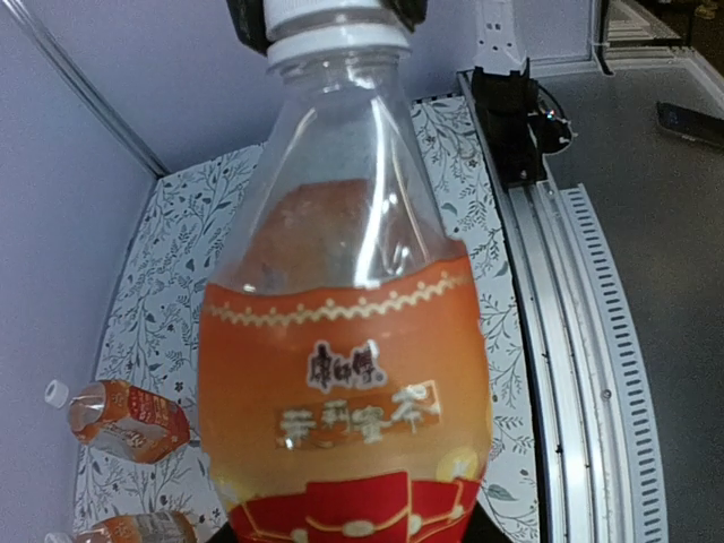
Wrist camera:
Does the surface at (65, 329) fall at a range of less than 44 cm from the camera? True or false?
false

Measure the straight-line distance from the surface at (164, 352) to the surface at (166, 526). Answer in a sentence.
In the real scene, the surface at (164, 352) and the surface at (166, 526) are separated by 283 mm, point to point.

